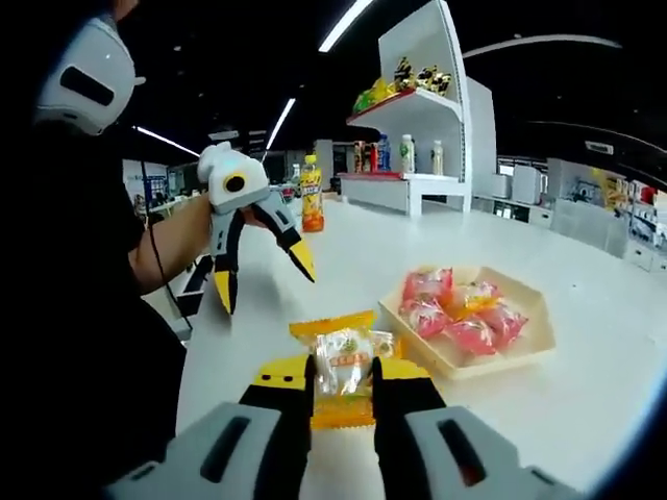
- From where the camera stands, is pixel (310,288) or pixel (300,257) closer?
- Should be pixel (300,257).
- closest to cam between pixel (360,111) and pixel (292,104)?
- That's pixel (360,111).
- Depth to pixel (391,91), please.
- Pixel (391,91) sits about 85.4 centimetres away.
